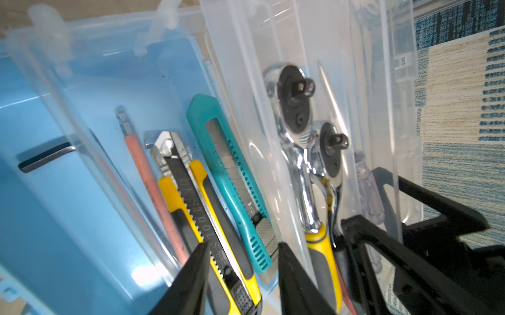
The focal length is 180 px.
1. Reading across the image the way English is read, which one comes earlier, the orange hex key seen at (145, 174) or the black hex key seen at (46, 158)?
the black hex key
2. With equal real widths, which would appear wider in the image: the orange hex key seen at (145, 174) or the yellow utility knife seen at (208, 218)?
the yellow utility knife
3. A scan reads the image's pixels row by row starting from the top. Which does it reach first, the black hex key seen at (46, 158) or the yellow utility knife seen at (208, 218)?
the black hex key
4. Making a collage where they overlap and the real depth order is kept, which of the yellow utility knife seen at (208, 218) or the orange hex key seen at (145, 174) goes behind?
the orange hex key
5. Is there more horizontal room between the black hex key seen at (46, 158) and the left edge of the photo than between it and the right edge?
no
